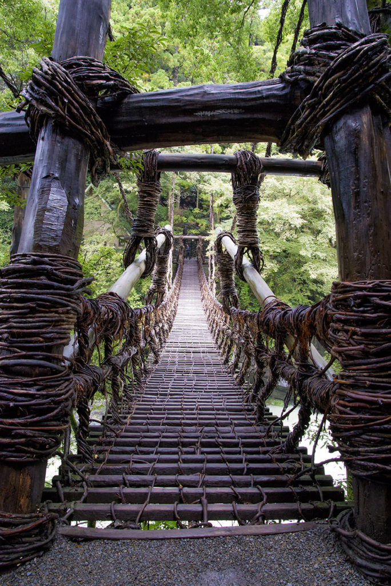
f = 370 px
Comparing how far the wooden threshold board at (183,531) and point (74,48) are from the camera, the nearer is the wooden threshold board at (183,531).
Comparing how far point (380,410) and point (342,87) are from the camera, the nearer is point (380,410).
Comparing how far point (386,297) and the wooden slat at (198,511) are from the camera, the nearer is point (386,297).
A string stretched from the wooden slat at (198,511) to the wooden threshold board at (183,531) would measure 0.22 m.
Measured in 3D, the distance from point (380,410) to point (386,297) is 0.63 m.
